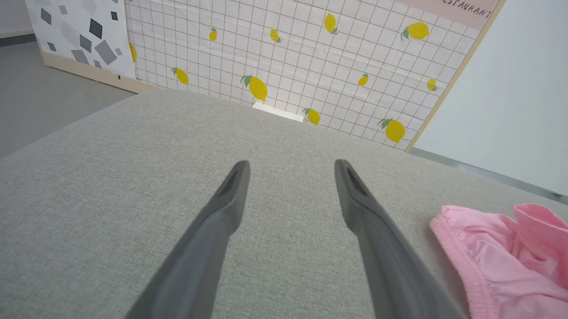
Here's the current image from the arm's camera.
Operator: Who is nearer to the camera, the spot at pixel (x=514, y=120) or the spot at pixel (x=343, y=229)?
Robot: the spot at pixel (x=343, y=229)
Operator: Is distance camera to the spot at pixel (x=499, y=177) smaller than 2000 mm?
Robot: yes
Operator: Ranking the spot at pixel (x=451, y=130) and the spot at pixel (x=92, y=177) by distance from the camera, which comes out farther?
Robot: the spot at pixel (x=451, y=130)
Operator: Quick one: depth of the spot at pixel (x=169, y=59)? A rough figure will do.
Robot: 909 mm
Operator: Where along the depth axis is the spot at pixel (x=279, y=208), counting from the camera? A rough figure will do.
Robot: 227 mm
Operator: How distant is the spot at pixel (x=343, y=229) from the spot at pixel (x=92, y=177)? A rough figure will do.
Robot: 262 mm
